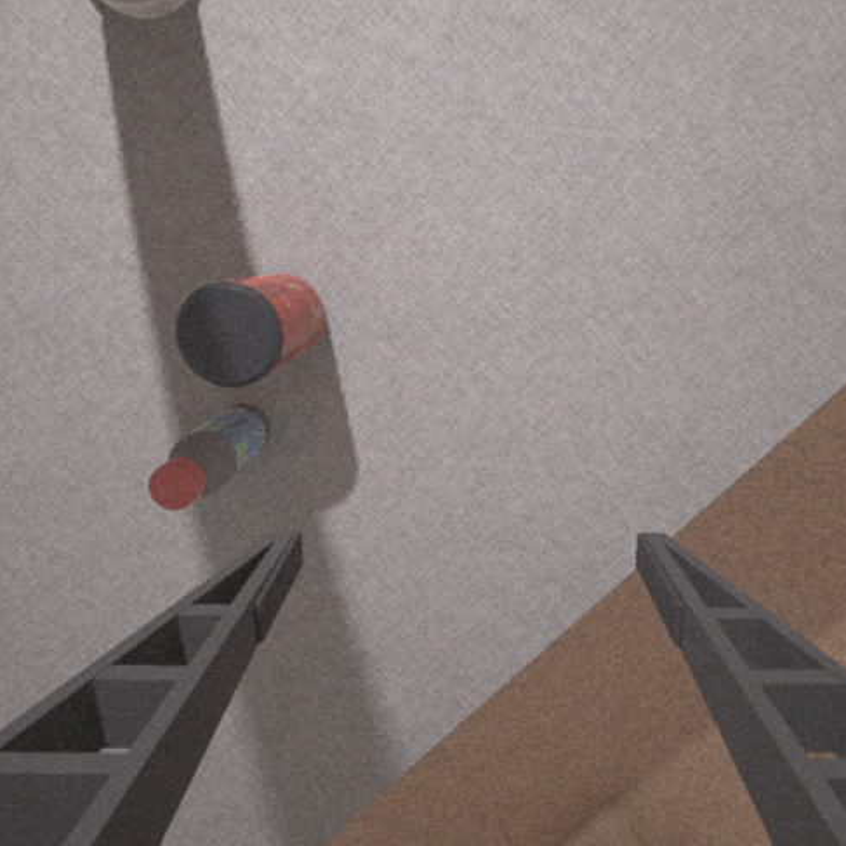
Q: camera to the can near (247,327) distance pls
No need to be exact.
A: about 15 in
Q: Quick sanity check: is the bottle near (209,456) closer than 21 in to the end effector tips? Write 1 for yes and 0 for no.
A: 1
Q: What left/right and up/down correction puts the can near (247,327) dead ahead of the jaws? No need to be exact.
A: 5 in to the left; 0 in up
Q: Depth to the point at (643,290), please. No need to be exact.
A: about 19 in
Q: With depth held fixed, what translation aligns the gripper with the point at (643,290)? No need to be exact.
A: 5 in to the right; 1 in up
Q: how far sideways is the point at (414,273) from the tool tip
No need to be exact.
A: 2 in to the left
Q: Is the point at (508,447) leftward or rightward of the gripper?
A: right
